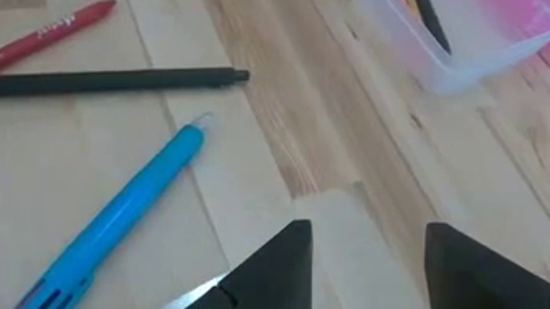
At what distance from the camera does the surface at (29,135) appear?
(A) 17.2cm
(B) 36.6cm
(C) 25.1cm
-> C
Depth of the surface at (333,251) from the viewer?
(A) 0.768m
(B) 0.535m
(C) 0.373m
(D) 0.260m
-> D
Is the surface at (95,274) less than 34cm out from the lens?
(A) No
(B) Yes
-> B
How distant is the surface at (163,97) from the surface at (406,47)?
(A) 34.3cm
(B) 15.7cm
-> B
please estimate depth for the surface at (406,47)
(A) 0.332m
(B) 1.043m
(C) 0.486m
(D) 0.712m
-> A
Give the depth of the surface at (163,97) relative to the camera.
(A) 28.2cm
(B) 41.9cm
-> A
